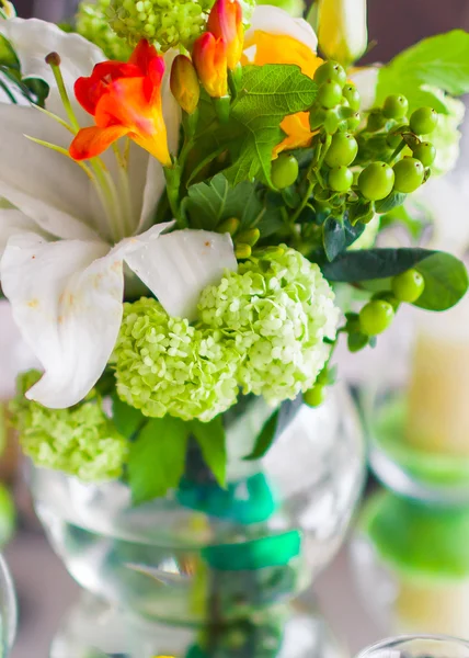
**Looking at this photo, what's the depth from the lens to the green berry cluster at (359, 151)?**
58.8 cm

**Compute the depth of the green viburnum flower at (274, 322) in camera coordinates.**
54.8 cm

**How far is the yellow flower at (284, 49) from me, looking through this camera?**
58.0 cm

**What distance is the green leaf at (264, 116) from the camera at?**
55.2 cm

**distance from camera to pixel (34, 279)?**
55.5 cm

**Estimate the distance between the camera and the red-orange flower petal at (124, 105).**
52.8 cm

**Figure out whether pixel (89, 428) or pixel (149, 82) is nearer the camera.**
pixel (149, 82)

